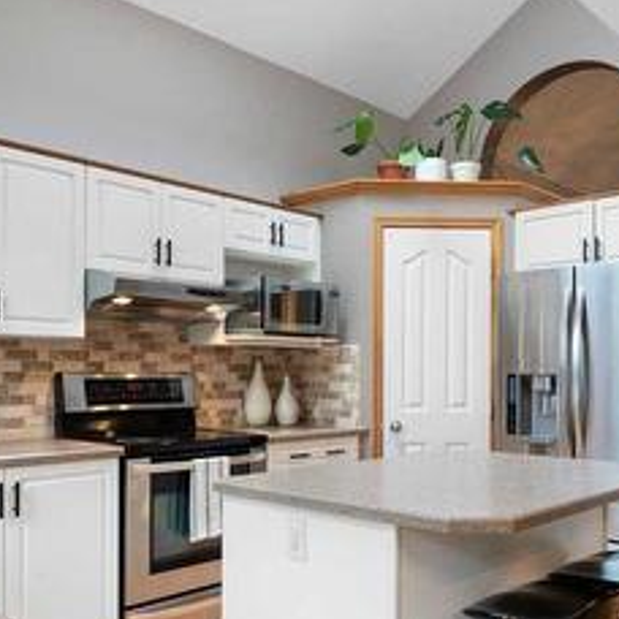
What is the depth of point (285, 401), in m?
4.363
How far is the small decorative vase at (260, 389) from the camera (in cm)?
428.5
